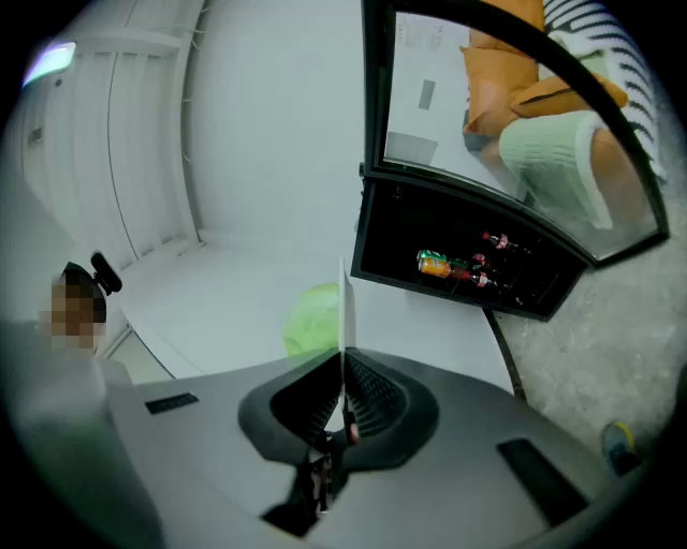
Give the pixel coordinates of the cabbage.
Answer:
(313, 318)

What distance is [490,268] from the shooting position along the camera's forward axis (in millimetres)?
514

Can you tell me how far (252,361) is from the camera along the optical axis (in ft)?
1.928

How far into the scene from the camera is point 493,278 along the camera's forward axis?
496 mm

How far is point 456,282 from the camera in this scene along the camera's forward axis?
0.540 metres

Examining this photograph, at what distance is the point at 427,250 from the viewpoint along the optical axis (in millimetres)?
642
